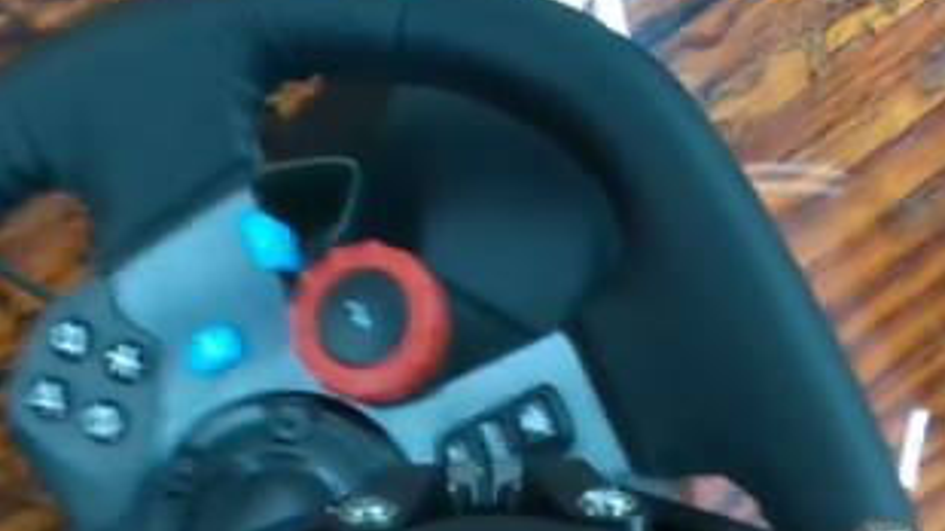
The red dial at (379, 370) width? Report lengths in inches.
I'd estimate 1.4 inches.
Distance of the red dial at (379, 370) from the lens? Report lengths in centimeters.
That's 30.6 centimeters.
